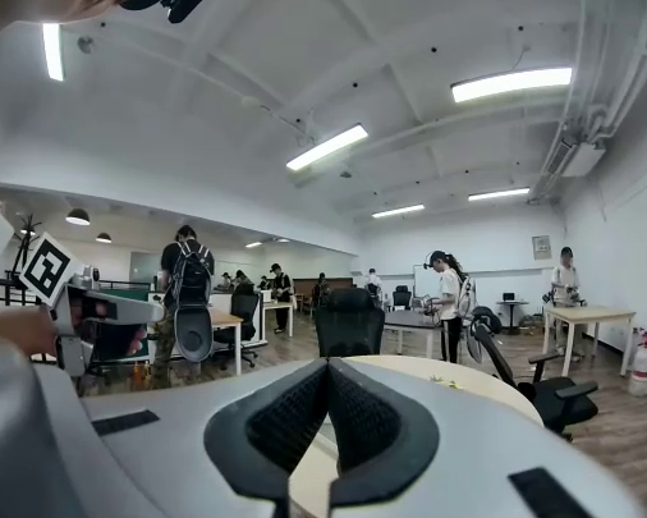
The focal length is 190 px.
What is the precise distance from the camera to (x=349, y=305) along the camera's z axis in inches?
56.08

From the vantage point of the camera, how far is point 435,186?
412.2 centimetres

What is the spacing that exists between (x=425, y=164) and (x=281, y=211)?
320.2 centimetres

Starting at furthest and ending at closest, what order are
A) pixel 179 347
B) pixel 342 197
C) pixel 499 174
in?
1. pixel 342 197
2. pixel 499 174
3. pixel 179 347

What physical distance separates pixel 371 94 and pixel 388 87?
24.9 centimetres

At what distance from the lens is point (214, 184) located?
118.58 inches

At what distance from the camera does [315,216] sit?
5.01 m

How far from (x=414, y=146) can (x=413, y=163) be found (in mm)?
784

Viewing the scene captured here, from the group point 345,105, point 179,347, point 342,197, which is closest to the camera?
point 179,347

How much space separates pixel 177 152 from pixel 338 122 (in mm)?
2674

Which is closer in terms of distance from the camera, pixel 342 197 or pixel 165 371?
pixel 165 371

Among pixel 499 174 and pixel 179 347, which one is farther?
pixel 499 174

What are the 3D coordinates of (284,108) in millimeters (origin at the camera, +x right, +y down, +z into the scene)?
(-599, -2295, 2493)

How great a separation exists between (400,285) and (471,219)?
2672 millimetres

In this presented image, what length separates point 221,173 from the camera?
3120mm

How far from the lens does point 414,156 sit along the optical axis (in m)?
3.31

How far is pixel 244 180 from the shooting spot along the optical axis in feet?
11.44

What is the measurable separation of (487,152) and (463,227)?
85.28 inches

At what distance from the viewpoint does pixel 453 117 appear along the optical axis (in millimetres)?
2123

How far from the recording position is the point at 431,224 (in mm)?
5017

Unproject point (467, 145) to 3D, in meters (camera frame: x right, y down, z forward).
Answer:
(2.561, -2.062, 2.691)

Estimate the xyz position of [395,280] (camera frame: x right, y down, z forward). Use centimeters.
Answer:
(219.9, 65.9, 563.3)
